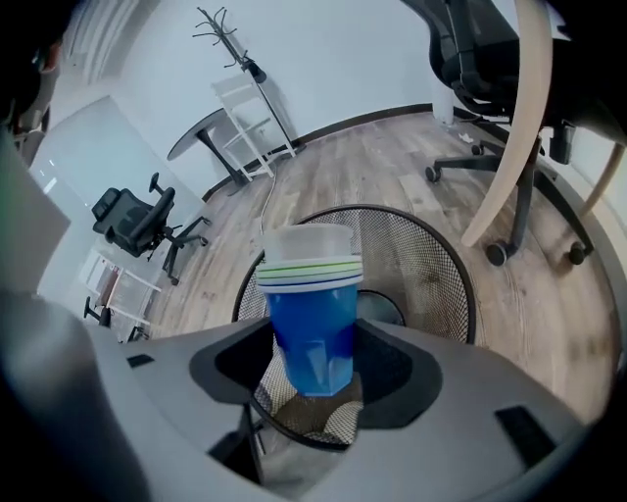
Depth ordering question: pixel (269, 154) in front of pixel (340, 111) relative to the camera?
Nope.
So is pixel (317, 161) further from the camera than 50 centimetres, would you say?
Yep.
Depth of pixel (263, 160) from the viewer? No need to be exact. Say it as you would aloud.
One hundred eleven centimetres.
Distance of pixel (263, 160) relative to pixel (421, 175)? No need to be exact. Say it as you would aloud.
One hundred fourteen centimetres.
